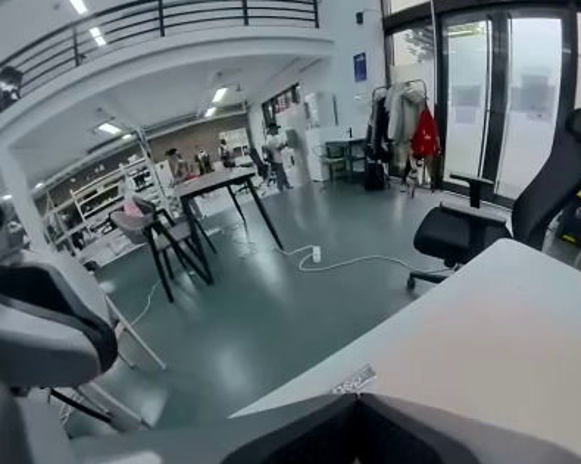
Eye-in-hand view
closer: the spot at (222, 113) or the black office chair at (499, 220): black office chair at (499, 220)
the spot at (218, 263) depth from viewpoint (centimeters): 214.5
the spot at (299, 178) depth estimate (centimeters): 493.9
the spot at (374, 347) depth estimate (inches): 6.9
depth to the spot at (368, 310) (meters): 1.117
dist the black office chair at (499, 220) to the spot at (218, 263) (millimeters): 2138
